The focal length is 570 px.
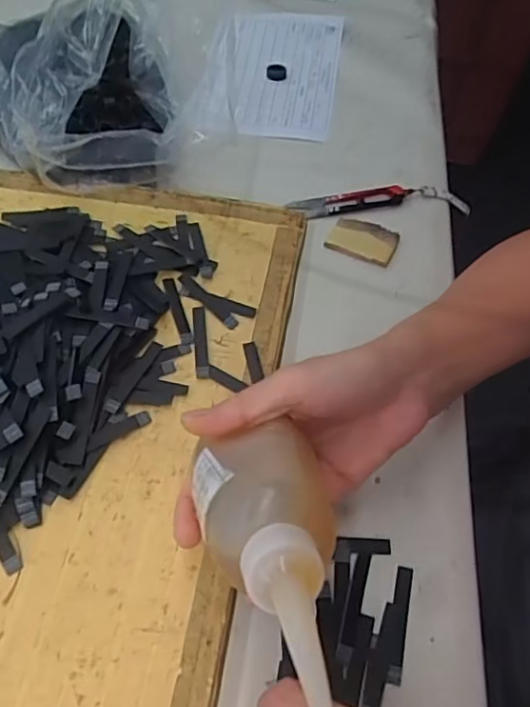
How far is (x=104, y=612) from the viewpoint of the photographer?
0.307 metres

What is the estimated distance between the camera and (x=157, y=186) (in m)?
0.477

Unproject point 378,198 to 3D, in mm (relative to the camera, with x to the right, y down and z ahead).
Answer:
(101, -138, 505)

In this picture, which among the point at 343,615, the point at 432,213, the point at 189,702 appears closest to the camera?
the point at 189,702

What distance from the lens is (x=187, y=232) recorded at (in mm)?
457

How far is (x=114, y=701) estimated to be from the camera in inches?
11.19

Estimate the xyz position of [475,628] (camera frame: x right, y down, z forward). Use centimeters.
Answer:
(11.9, 15.6, 32.1)

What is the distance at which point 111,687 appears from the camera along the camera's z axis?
28.8 cm

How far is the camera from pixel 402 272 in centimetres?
46.9

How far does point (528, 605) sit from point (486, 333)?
0.178 metres

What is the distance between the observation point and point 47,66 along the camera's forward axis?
17.41 inches

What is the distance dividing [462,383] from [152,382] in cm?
20.1

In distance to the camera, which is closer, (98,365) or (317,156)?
(98,365)

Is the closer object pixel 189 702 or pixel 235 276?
pixel 189 702

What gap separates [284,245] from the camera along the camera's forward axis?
0.460 m

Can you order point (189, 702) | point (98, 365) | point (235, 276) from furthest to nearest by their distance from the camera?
point (235, 276) > point (98, 365) > point (189, 702)

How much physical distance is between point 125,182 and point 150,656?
1.165 feet

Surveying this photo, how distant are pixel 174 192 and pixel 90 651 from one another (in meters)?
0.344

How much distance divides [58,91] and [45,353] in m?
0.217

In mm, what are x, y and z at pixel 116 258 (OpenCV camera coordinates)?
(-114, -73, 437)

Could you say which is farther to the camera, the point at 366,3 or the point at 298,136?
the point at 366,3

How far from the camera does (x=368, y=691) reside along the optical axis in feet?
0.982

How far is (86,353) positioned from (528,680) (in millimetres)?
342
